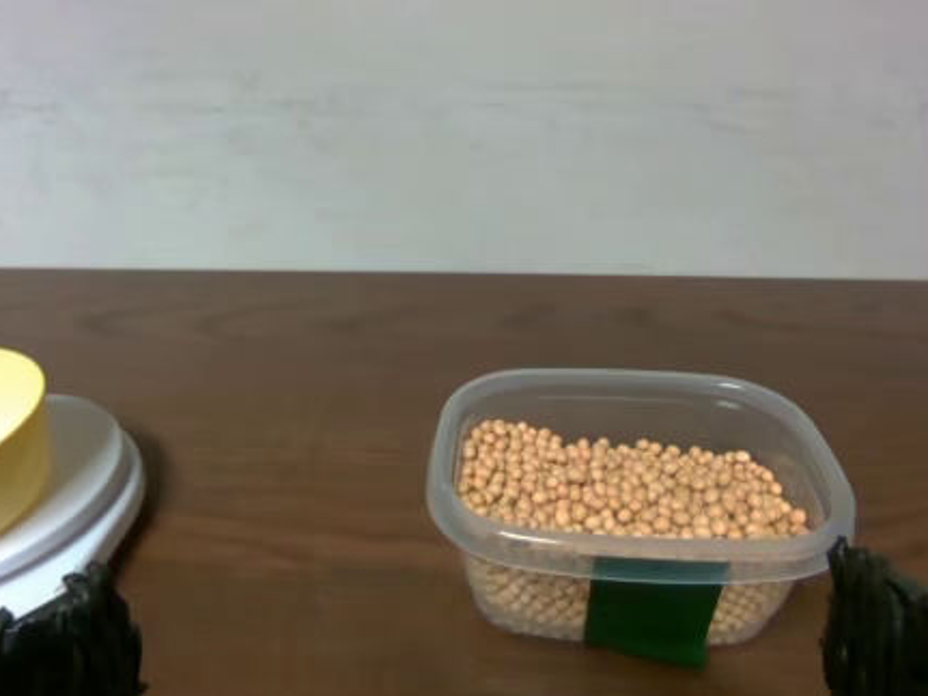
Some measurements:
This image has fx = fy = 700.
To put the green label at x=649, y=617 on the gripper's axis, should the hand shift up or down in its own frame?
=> down
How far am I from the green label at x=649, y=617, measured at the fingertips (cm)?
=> 19.1 centimetres
